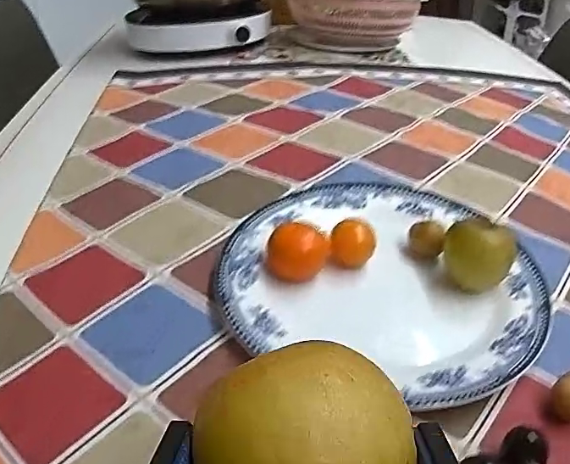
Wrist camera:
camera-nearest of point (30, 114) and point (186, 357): point (186, 357)
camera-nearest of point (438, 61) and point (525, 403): point (525, 403)
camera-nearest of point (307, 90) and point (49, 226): point (49, 226)
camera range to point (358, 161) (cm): 48.8
